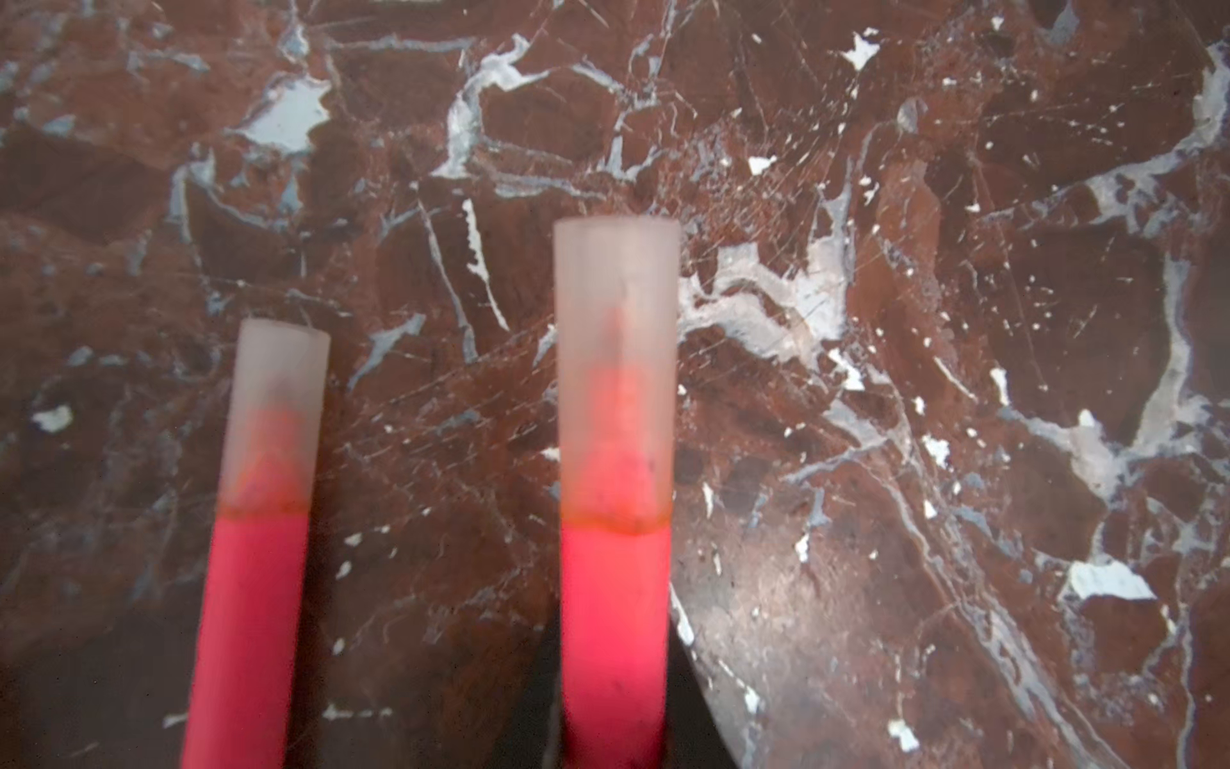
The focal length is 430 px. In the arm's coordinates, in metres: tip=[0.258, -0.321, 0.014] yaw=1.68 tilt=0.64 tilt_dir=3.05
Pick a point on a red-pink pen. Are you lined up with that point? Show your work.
Red-pink pen: pixel (258, 551)
Going straight down, the gripper lands at: (609, 632)
Gap right in the picture ≈ -0.067 m
Gap up in the picture ≈ 0.019 m
Picture right, in the arm's axes = (cos(yaw), sin(yaw)) = (cos(1.68), sin(1.68)) = (-0.109, 0.994)
Picture up, in the arm's axes = (-sin(yaw), cos(yaw)) = (-0.994, -0.109)
Move = gap right × picture right + gap up × picture up = -0.067 × (-0.109, 0.994) + 0.019 × (-0.994, -0.109) = (-0.012, -0.069) m
Target = tip + move = (0.258, -0.321) + (-0.012, -0.069) = (0.246, -0.390) m
Length of the move = √((-0.012)² + (-0.069)²) = 0.070 m
Lined up (within 0.02 m)? 0.070 ≥ 0.02, so no
